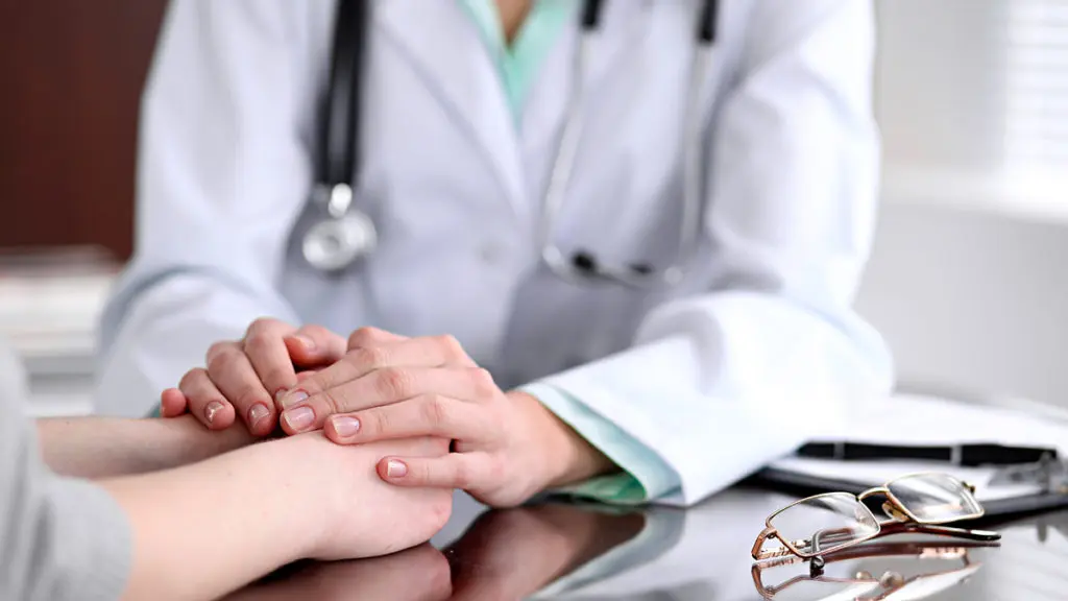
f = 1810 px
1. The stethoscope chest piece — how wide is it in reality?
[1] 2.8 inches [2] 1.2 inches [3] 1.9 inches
3
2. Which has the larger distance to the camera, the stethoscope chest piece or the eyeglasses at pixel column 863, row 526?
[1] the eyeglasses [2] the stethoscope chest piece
2
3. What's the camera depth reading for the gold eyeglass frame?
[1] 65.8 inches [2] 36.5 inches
2
